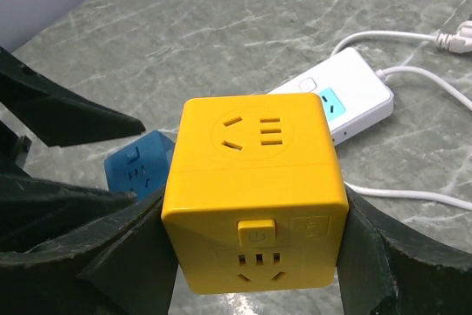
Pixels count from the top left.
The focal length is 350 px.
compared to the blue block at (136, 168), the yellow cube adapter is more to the right in this shot.
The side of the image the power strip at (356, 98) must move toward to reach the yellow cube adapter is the left.
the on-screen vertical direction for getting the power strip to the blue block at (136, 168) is down
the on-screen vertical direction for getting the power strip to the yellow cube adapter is down
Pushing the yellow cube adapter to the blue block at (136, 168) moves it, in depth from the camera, farther
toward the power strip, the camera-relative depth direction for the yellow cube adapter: farther
